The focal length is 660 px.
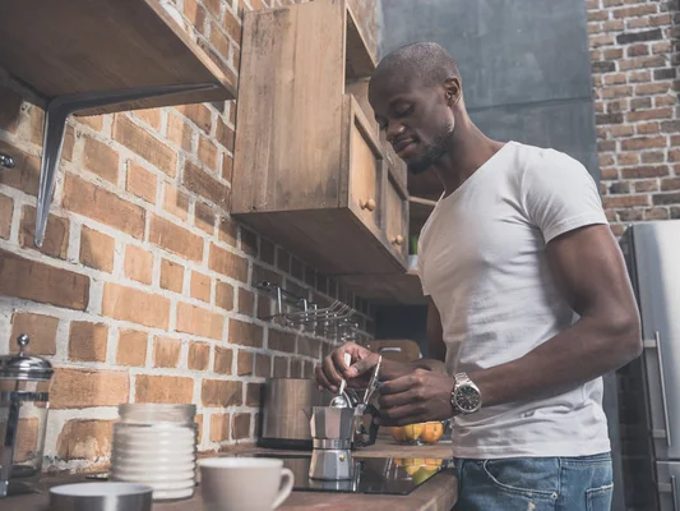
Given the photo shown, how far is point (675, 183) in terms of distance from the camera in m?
3.35

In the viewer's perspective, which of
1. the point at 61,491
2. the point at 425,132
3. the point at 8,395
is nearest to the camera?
the point at 61,491

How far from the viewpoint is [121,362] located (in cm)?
126

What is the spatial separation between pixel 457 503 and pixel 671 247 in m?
1.97

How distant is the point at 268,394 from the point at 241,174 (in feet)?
2.01

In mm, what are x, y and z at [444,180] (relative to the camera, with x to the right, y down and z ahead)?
(238, -170, 1487)

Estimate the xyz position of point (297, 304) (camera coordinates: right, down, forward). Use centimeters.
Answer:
(-14, 16, 214)

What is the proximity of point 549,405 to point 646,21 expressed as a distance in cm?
317

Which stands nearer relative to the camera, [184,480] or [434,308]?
[184,480]

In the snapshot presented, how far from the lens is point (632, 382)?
3.14 m

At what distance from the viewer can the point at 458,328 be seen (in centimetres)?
130

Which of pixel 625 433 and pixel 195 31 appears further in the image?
pixel 625 433

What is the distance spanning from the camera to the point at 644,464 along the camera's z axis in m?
2.99

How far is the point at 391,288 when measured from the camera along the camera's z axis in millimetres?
2818

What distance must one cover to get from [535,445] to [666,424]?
1.81 metres

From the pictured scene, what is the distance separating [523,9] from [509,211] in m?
2.88

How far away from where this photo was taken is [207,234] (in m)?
1.61

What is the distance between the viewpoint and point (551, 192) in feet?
3.91

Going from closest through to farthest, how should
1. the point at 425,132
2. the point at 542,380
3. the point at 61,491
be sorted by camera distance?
the point at 61,491, the point at 542,380, the point at 425,132

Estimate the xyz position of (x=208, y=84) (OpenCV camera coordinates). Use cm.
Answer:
(-22, -28, 110)

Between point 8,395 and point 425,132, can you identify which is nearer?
point 8,395

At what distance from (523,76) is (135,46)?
10.0ft

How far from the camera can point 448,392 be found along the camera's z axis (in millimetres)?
1132
